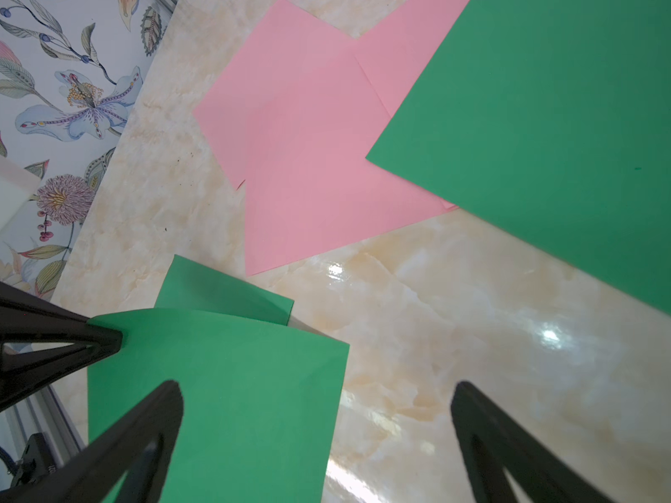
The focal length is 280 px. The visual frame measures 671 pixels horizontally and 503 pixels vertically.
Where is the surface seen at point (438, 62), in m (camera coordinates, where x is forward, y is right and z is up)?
(0.220, 0.080, 0.138)

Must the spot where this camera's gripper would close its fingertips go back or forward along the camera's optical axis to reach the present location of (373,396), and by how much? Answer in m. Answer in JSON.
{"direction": "forward", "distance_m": 0.085}

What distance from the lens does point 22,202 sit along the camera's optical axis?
0.381 ft

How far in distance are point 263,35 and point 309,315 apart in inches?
13.77

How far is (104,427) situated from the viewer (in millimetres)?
186

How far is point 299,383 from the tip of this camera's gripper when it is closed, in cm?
11.2

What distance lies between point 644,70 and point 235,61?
15.97 inches

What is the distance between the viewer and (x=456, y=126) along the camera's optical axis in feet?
0.658

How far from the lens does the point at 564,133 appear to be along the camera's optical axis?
170mm

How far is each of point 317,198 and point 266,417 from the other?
0.163m

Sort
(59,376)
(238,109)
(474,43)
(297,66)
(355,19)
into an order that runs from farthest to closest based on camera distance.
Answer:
(238,109) → (297,66) → (355,19) → (474,43) → (59,376)

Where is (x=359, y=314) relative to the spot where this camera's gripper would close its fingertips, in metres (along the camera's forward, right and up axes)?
(0.103, 0.022, 0.007)

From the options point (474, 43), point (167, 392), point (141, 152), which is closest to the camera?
point (167, 392)

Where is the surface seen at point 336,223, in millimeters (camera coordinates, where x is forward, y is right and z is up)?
(228, 0, 22)

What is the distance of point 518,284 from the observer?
16.3cm

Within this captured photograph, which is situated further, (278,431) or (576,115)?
(278,431)

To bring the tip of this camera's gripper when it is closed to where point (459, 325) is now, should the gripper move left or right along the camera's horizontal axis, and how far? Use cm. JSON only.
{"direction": "right", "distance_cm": 7.7}

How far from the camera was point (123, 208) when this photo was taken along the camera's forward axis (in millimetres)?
423

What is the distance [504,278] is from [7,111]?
71.8cm

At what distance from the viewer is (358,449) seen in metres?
0.178

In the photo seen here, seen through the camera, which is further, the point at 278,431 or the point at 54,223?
the point at 54,223

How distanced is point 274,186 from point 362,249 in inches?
4.58

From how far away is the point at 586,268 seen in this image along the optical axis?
151 millimetres

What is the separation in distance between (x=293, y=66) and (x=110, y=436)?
340mm

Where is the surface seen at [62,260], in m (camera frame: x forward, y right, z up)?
(0.511, -0.531, -0.016)

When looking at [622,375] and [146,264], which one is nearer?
[622,375]

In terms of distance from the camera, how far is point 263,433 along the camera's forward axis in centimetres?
19.9
